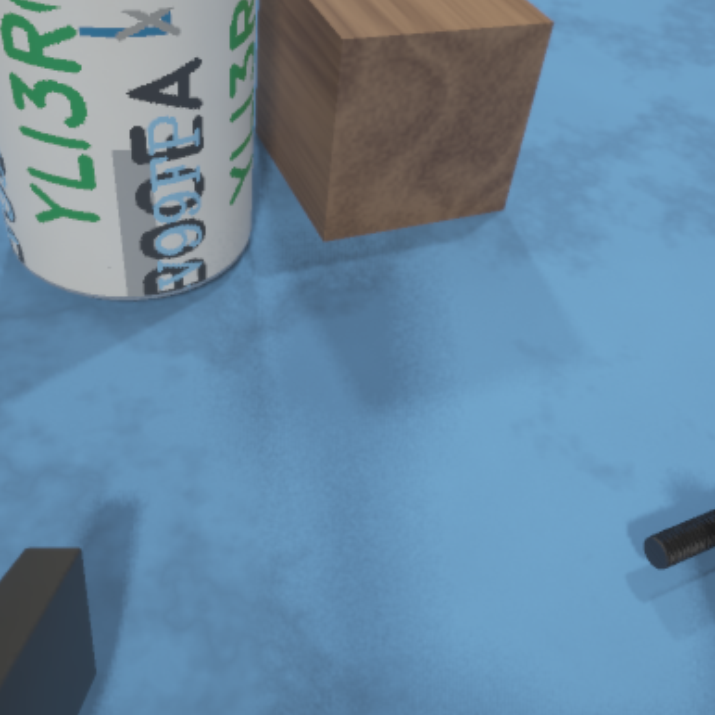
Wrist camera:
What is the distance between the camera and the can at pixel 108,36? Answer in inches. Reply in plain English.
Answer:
As far as I can tell, the can at pixel 108,36 is 5.5 in from the camera.
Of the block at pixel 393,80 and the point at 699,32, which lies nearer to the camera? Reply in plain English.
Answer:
The nearer to the camera, of the block at pixel 393,80 and the point at 699,32, is the block at pixel 393,80.
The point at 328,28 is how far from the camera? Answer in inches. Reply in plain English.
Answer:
The point at 328,28 appears at a camera distance of 7.0 in.
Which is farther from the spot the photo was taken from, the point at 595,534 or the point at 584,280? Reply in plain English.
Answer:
Between the point at 595,534 and the point at 584,280, the greater distance from the camera belongs to the point at 584,280.
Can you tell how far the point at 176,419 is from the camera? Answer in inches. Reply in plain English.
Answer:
As far as I can tell, the point at 176,419 is 6.5 in from the camera.
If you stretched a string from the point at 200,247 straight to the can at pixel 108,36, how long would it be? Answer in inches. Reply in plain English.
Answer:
Taking depth into account, the point at 200,247 and the can at pixel 108,36 are 1.9 in apart.
